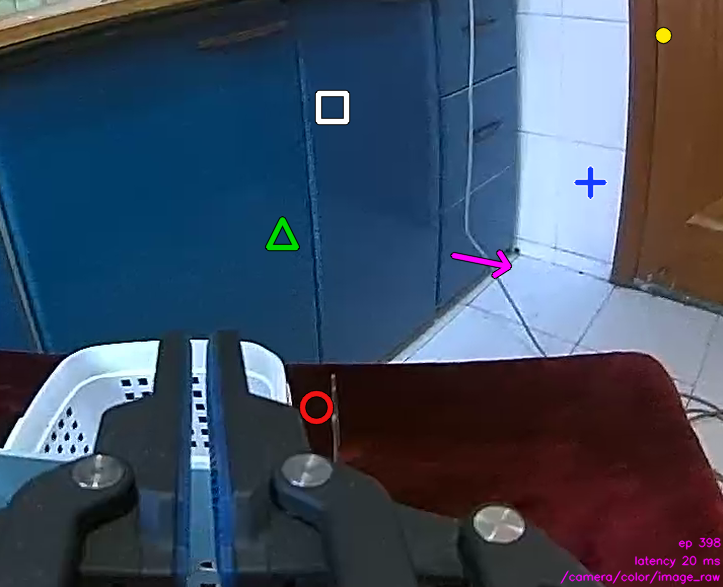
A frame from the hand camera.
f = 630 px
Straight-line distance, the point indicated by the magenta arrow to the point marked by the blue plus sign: 0.3 m.
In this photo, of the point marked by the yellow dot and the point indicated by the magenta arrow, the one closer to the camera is the point marked by the yellow dot.
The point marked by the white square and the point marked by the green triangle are 0.2 m apart.
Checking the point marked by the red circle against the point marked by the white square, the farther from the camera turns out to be the point marked by the white square.
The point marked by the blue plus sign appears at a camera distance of 1.5 m.
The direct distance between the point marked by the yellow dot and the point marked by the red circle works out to 1.3 m.
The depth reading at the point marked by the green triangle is 1.0 m.
